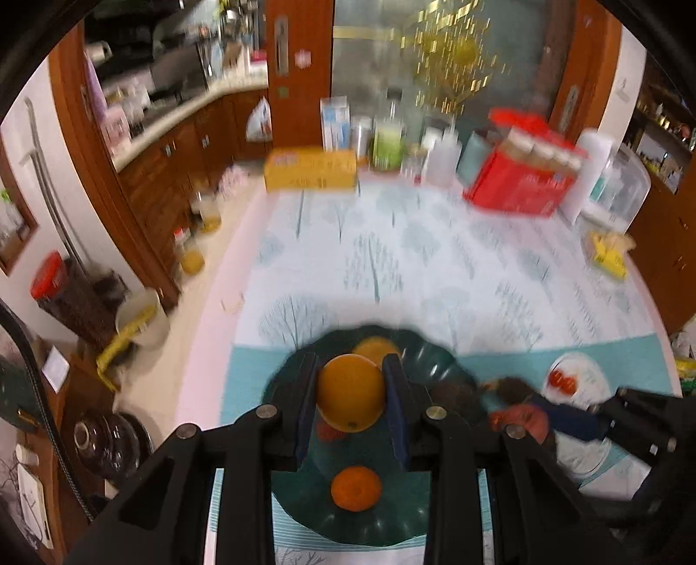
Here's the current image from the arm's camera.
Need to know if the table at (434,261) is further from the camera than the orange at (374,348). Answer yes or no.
yes
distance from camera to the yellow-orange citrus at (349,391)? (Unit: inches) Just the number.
3.8
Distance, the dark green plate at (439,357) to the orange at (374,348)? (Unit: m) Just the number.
0.084
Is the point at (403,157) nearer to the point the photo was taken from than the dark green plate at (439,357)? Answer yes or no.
no
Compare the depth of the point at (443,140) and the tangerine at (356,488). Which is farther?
point at (443,140)
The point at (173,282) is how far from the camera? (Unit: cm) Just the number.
111.9
